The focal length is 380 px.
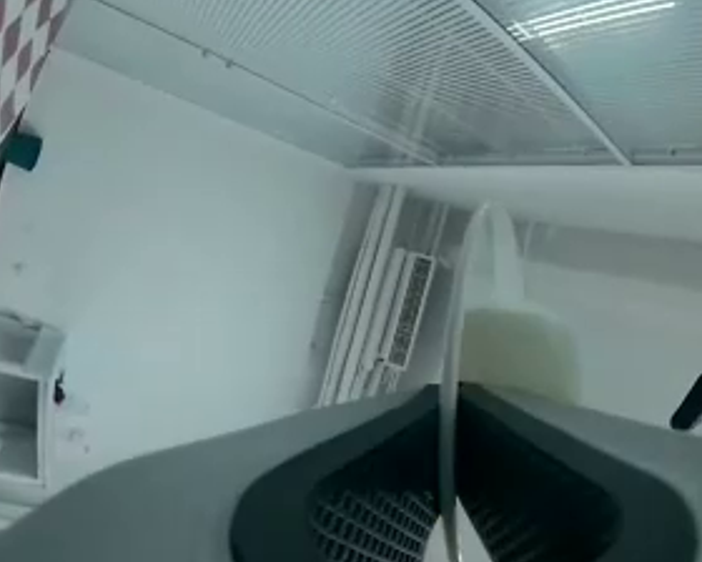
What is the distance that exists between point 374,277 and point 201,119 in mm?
1744

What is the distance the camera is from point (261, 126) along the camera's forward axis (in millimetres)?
2471

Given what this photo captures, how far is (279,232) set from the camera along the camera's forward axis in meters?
3.069

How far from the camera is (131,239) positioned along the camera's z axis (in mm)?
2575

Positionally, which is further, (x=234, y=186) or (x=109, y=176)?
(x=234, y=186)

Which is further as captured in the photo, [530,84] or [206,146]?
[206,146]

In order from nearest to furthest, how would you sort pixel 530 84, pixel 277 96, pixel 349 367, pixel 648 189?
pixel 530 84
pixel 648 189
pixel 277 96
pixel 349 367

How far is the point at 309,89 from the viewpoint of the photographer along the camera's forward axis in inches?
58.85

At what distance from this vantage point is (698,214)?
1.248m

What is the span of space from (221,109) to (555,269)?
8.442 ft

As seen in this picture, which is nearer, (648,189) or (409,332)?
(648,189)

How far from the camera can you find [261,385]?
10.886 ft

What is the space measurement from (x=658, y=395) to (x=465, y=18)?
2302mm

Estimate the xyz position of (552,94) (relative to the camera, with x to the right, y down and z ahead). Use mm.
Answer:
(575, -543, 899)

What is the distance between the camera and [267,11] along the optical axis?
0.955 m

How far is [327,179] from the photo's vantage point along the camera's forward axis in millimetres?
3135

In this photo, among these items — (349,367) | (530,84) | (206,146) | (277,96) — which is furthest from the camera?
(349,367)

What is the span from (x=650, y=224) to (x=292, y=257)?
263.9 centimetres

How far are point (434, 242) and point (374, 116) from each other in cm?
176.3

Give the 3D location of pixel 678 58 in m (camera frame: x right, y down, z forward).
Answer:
(0.693, -0.469, 0.519)

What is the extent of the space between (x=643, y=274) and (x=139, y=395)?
3.620 meters

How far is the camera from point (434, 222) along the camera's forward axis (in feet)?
10.563

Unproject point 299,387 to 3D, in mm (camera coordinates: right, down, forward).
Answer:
(-472, 954, 3507)
